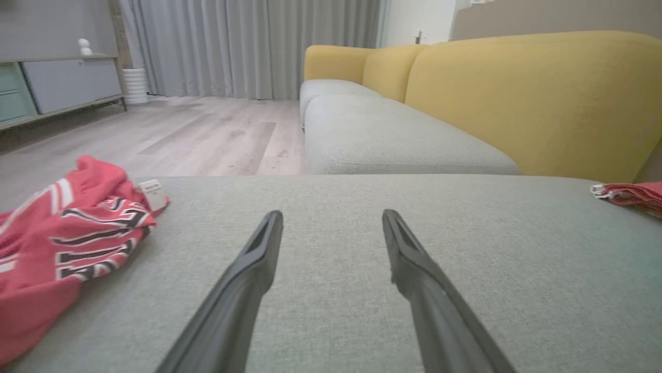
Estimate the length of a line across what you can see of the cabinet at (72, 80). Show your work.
True size ~ 32.0 cm
Endpoints: (67, 59), (78, 105)
Size in the image = sqrt((78 - 67)**2 + (105 - 59)**2) = 47 px
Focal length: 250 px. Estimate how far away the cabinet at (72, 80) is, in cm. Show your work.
Depth = focal length * true size / size in the image = 250 * 32.0 / 47 = 170.2 cm
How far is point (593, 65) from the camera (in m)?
0.54
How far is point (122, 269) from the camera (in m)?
0.21
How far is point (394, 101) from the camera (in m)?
1.38
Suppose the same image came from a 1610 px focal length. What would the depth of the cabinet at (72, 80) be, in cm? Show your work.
Depth = focal length * true size / size in the image = 1610 * 32.0 / 47 = 1096.2 cm
